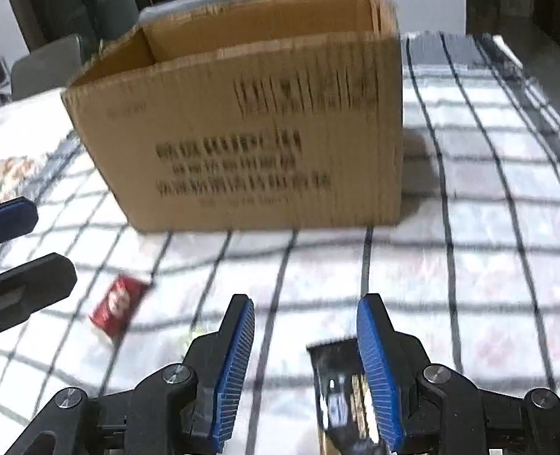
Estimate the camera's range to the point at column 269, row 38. 0.314m
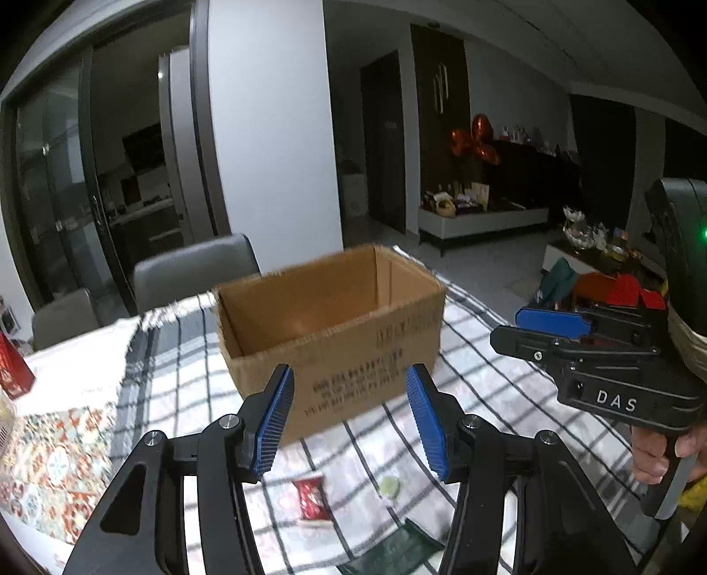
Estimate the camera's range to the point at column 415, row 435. 0.293m
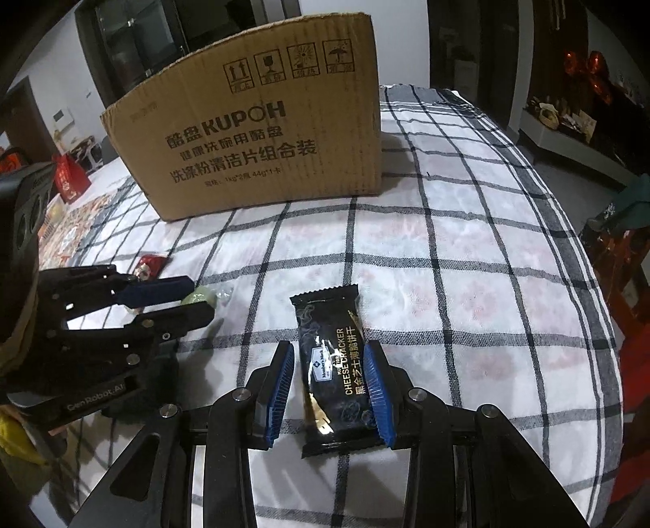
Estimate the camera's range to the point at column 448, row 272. 0.156m
